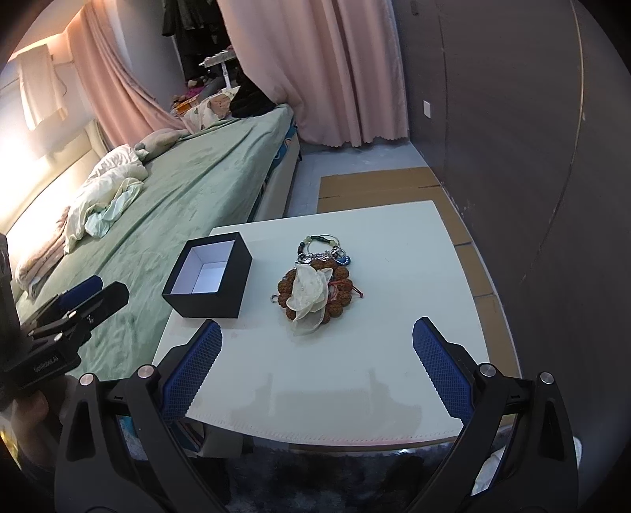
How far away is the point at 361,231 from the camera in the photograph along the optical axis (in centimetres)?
39.0

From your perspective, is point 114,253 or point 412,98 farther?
point 412,98

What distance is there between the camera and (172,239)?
50.9 cm

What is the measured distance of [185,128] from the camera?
1.585 m

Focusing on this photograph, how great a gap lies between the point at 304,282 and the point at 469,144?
35.24 inches

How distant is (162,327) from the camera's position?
33.2 centimetres

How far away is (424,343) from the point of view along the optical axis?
0.094 metres

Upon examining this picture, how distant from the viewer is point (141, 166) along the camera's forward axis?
3.492 feet

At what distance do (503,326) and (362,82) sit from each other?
60.81 inches

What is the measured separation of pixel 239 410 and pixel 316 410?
8.8 centimetres

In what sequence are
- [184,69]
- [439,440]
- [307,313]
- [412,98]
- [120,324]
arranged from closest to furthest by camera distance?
1. [439,440]
2. [307,313]
3. [120,324]
4. [412,98]
5. [184,69]

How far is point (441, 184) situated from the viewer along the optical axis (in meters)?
1.175

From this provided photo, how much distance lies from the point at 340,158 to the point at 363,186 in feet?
1.445

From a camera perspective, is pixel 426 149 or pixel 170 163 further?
pixel 426 149

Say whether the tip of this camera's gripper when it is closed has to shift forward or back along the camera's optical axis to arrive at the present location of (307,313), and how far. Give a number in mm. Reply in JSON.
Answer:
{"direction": "forward", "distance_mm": 143}

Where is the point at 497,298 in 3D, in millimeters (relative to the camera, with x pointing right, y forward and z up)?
(636, 667, -162)

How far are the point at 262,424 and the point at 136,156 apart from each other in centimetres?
167.9

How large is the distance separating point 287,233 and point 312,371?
24.8cm

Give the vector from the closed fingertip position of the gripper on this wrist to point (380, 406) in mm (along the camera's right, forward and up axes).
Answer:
(64, 72, -117)

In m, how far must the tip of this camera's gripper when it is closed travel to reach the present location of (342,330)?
0.160

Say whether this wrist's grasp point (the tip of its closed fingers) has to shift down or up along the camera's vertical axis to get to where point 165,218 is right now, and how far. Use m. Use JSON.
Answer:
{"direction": "up", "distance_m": 0.135}

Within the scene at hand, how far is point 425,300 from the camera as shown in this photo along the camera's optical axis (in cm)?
27.4

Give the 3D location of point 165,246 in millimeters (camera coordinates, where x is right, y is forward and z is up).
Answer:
(-356, 497, 15)

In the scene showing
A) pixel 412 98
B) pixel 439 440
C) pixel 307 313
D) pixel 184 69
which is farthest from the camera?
pixel 184 69

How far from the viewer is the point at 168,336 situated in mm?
312

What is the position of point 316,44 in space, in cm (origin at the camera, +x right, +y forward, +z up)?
(0.0, 111.1, 130.7)

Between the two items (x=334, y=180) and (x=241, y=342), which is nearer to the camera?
(x=241, y=342)
